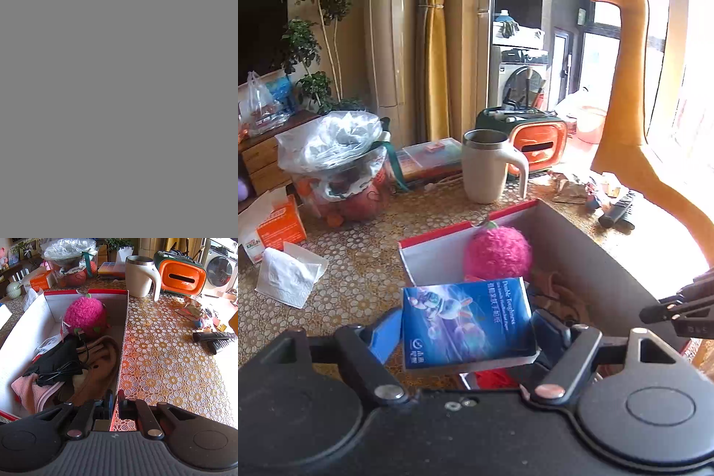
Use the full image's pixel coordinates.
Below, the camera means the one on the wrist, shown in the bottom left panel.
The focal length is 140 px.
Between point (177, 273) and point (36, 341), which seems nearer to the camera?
point (36, 341)

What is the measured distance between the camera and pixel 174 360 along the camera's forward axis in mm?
293

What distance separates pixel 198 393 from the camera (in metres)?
0.249

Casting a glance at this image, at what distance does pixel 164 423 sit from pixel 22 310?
0.578m

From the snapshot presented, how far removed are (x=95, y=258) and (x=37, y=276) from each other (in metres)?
0.262

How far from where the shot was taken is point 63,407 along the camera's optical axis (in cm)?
7.7

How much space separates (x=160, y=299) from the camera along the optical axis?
430 mm

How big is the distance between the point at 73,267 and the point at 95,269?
0.325ft

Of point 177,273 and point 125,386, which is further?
point 177,273

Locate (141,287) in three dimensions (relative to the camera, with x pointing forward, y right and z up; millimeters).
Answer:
(393, 74, 220)

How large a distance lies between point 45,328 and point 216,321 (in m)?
0.513

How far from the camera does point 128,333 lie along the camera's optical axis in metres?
0.336

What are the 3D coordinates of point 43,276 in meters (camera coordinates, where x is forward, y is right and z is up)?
(0.435, -0.311, 0.338)

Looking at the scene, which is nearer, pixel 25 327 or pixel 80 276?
pixel 25 327

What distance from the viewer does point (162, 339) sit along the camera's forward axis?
1.075 feet

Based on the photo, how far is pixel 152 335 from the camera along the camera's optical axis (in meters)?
0.335

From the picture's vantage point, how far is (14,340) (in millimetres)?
204

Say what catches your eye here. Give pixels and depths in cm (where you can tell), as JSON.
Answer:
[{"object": "pink towel", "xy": [28, 390], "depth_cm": 17.6}, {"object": "pink plush ball", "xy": [85, 317], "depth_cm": 24.7}, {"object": "black cable", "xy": [61, 372]}, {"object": "orange tissue holder", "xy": [182, 276], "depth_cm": 38.0}, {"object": "cream mug", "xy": [140, 276], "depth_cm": 35.6}]
